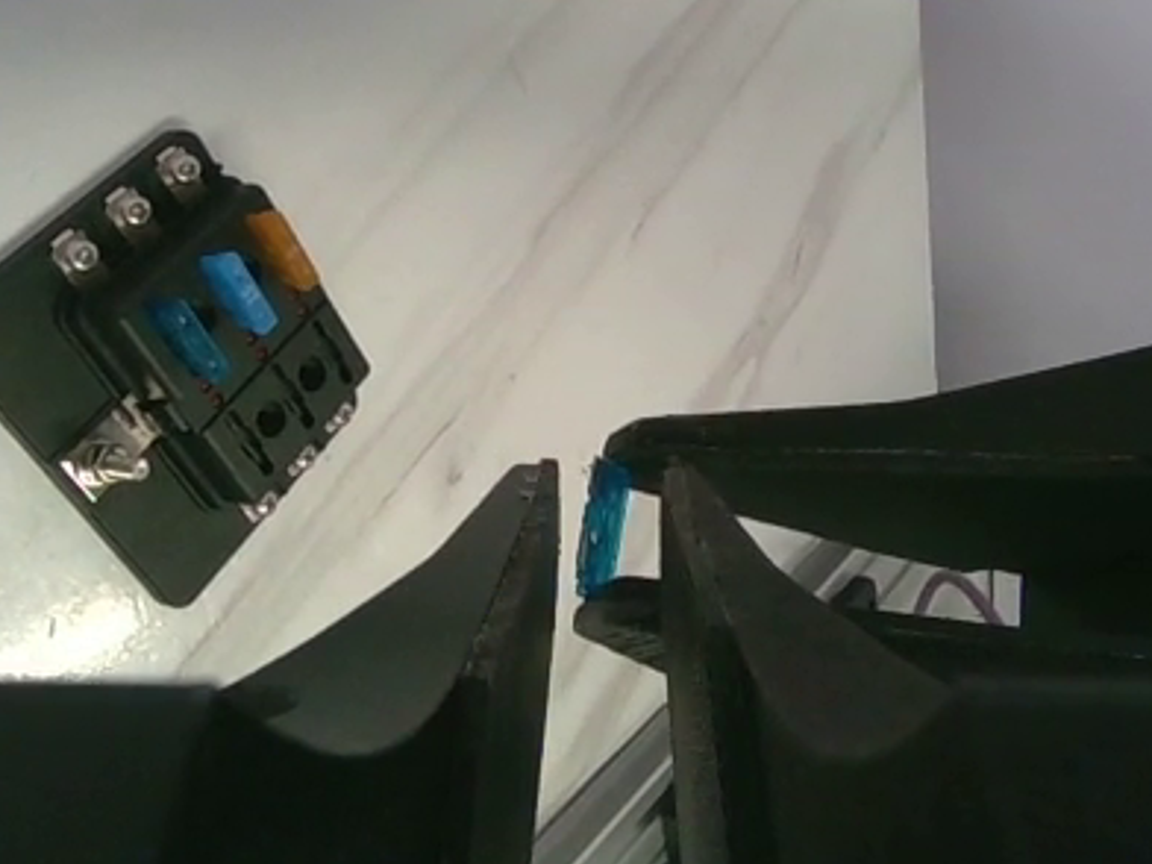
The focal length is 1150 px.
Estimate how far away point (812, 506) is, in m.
0.170
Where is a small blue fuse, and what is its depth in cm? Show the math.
Position in the image: (227, 274)
Edges: (215, 256), (266, 336)
Apparent size = √((266 − 215)² + (336 − 256)²) = 95 px
Actual size ≈ 2.0 cm
Depth = focal length × actual size / apparent size = 1150 × 2.0 / 95 = 24.2 cm
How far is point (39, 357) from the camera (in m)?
0.228
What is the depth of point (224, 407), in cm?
24.6
